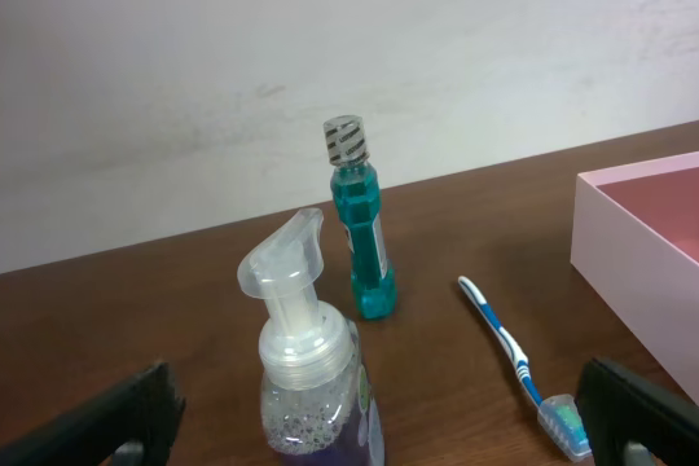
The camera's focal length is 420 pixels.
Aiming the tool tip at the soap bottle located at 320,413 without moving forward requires 2.6 centimetres left and 7.2 centimetres down.
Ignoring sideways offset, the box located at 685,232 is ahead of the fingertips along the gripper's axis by 29.4 centimetres.
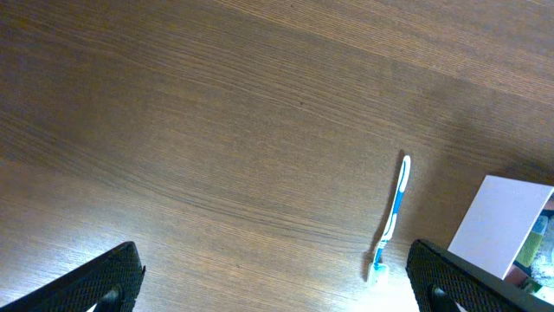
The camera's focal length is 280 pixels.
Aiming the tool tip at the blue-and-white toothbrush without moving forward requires 14.0 centimetres right and 25.3 centimetres down.
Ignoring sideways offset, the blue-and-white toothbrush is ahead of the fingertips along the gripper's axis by 20.5 centimetres.
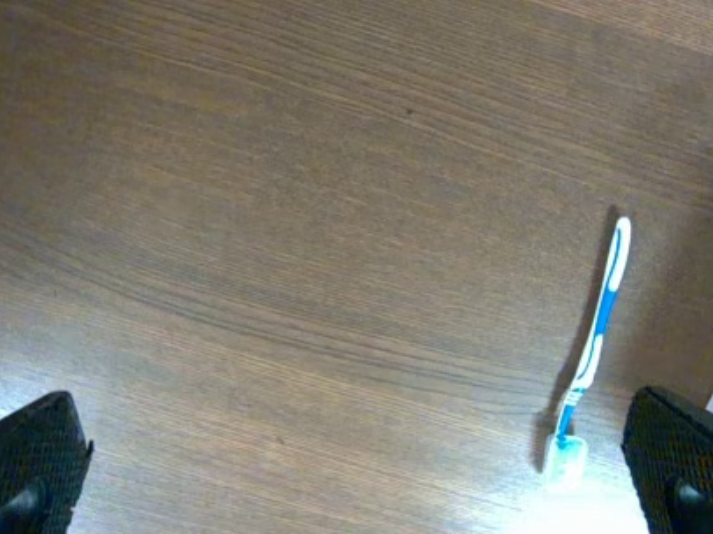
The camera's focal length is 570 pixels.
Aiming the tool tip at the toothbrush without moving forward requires 13.8 centimetres right and 24.9 centimetres down.
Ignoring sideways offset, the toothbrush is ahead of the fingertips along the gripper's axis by 20.3 centimetres.
